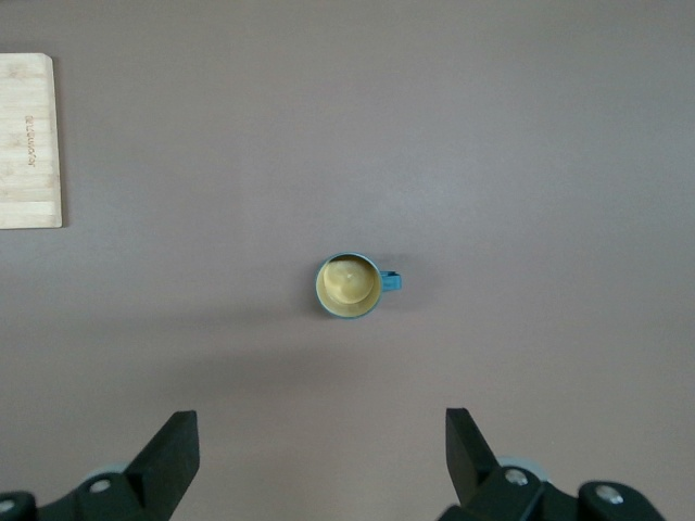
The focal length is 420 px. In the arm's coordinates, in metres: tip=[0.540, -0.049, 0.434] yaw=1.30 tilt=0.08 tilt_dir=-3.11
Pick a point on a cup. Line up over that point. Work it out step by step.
Cup: pixel (351, 284)
Going straight down, the gripper lands at: (347, 293)
Offset right in the image ~ 0.006 m
Offset up in the image ~ 0.012 m
Image right, in the arm's axes = (cos(yaw), sin(yaw)) = (cos(1.30), sin(1.30)) = (0.267, 0.964)
Image up, in the arm's axes = (-sin(yaw), cos(yaw)) = (-0.964, 0.267)
Move = offset right * image right + offset up * image up = 0.006 * (0.267, 0.964) + 0.012 * (-0.964, 0.267) = (-0.010, 0.009) m
New position = tip + move = (0.540, -0.049) + (-0.010, 0.009) = (0.530, -0.040) m
Length of the move = sqrt((-0.010)**2 + 0.009**2) = 0.013 m
Lined up to begin with (within 0.02 m)? 0.013 < 0.02, so yes
